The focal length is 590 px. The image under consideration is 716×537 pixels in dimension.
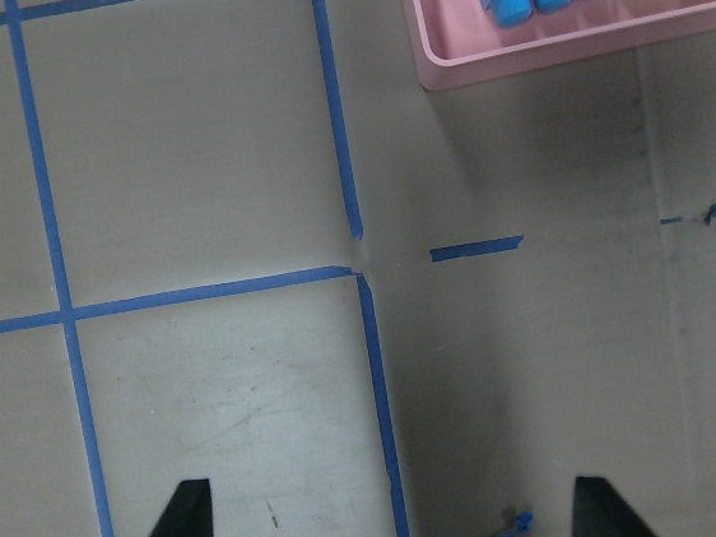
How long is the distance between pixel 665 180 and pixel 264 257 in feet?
1.055

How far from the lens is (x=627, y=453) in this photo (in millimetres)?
478

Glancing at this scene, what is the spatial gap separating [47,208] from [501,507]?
437 mm

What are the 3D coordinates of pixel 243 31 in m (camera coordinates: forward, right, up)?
(0.461, -0.089, 0.185)

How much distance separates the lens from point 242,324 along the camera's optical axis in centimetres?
47.3

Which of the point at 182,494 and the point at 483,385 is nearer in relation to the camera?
the point at 182,494

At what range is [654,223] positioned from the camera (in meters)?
0.469

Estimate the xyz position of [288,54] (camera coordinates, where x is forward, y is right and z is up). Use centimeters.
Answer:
(46.2, -5.4, 16.7)

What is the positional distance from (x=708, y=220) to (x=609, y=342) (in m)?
0.123

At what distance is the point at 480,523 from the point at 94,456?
1.047ft

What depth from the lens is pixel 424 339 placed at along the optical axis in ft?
1.552

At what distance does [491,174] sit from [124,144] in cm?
29.0

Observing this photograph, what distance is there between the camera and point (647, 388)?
1.559 feet

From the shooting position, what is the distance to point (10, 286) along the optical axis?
0.471 m

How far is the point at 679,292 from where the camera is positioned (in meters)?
0.471

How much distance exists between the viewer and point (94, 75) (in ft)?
1.519

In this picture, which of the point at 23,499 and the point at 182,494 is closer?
the point at 182,494

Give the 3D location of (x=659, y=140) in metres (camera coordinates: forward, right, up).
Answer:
(0.465, 0.235, 0.100)

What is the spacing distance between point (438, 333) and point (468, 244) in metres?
0.075

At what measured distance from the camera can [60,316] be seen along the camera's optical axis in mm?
472
